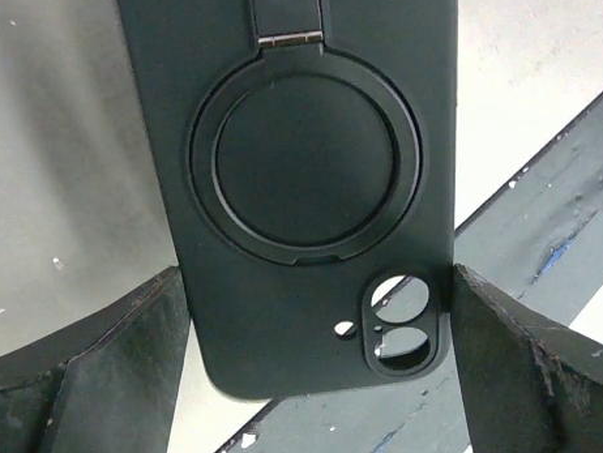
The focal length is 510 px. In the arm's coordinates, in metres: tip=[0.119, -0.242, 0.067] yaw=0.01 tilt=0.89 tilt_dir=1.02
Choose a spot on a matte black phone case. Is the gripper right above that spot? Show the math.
Matte black phone case: pixel (290, 25)
Going straight down, the gripper lands at: (319, 280)
Offset right in the image ≈ -0.019 m
Offset up in the image ≈ 0.066 m
Image right, in the arm's axes = (cos(yaw), sin(yaw)) = (cos(0.01), sin(0.01)) = (1.000, 0.010)
Image up, in the arm's axes = (-sin(yaw), cos(yaw)) = (-0.010, 1.000)
Move = offset right * image right + offset up * image up = -0.019 * (1.000, 0.010) + 0.066 * (-0.010, 1.000) = (-0.020, 0.066) m
Goal = tip + move = (0.119, -0.242) + (-0.020, 0.066) = (0.099, -0.176) m
Length of the move = sqrt((-0.020)^2 + 0.066^2) = 0.069 m
Lined up (within 0.02 m)? 0.069 >= 0.02, so no
